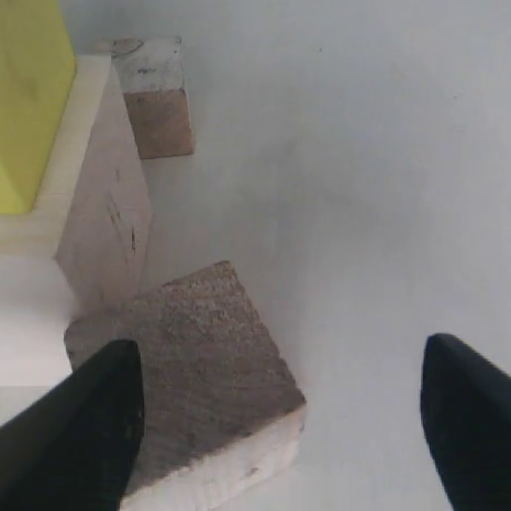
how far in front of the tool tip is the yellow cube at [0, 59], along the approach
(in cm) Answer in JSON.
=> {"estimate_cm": 2.5}
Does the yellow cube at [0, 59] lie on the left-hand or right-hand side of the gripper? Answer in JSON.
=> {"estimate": "left"}
